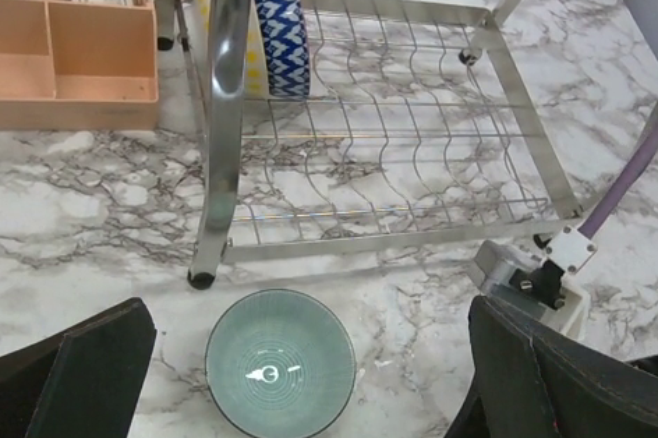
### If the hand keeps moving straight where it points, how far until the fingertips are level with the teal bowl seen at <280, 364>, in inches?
5.0 inches

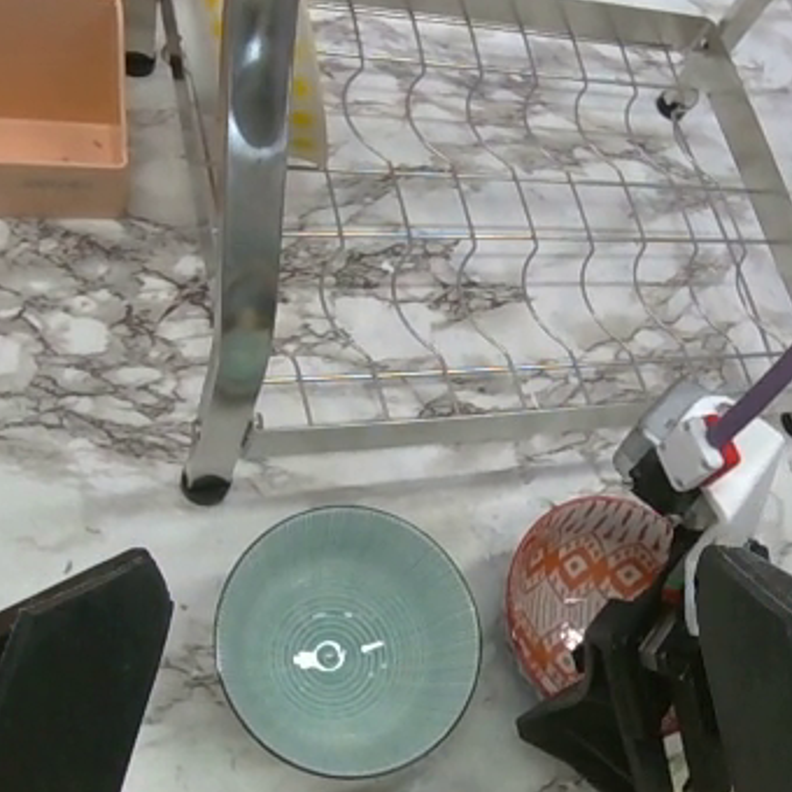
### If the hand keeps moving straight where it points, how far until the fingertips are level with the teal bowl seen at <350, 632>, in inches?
5.0 inches

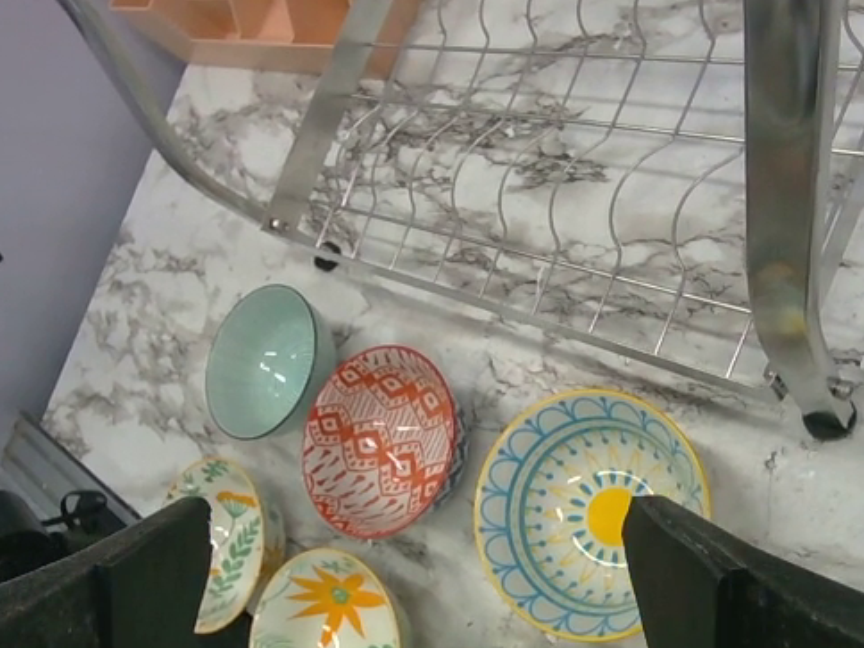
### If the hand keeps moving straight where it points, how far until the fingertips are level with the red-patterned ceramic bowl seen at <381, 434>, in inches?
8.5 inches

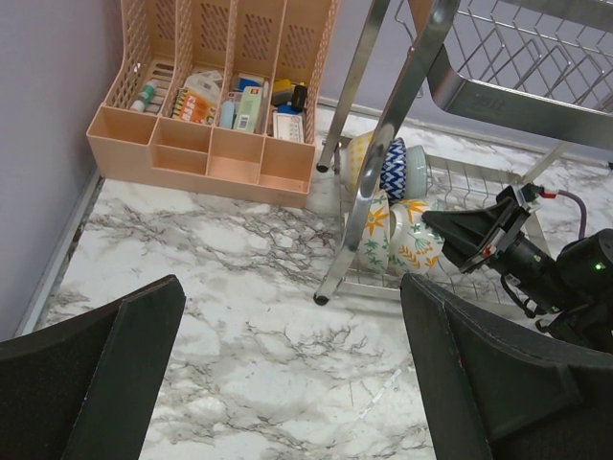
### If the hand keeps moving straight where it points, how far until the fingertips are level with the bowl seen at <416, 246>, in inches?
8.6 inches

